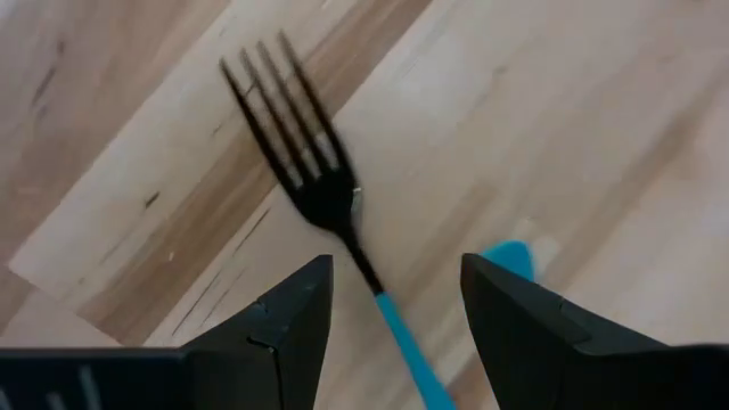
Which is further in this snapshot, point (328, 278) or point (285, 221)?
point (285, 221)

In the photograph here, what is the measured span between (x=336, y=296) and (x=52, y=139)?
9.4 cm

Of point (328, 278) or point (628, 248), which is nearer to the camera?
point (328, 278)

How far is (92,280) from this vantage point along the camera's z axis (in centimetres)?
10.9

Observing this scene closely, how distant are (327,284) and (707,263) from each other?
14.7 cm

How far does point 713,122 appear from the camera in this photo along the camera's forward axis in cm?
13.4

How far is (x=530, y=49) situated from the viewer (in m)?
0.121

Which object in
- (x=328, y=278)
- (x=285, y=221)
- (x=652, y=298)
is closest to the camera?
(x=328, y=278)

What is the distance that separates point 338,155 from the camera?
0.379 feet

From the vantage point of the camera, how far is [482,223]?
12.5 cm

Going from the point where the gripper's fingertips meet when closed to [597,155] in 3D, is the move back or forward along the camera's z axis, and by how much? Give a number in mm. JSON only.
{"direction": "forward", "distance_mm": 19}

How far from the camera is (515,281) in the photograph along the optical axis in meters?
0.085

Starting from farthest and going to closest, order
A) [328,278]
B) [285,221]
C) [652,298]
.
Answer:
1. [652,298]
2. [285,221]
3. [328,278]

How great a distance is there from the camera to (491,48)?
0.119m

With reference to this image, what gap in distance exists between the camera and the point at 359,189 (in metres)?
0.118

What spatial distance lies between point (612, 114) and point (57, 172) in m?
0.178

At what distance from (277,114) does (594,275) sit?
0.123 meters

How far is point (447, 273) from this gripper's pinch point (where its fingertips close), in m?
0.023

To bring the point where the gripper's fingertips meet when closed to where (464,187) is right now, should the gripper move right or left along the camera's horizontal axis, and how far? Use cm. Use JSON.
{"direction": "right", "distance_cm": 2.2}

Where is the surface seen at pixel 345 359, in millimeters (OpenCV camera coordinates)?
(-7, 50, 122)

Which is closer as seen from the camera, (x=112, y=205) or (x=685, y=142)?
(x=112, y=205)

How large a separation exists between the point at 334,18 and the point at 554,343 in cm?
10.3

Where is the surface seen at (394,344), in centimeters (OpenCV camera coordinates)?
(0.9, 4.6, 12.4)

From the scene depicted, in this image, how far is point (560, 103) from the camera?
125 mm

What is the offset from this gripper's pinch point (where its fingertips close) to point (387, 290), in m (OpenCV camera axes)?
(-0.003, 0.008, 0.012)

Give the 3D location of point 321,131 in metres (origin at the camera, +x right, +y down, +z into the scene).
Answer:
(-0.014, -0.024, 0.114)
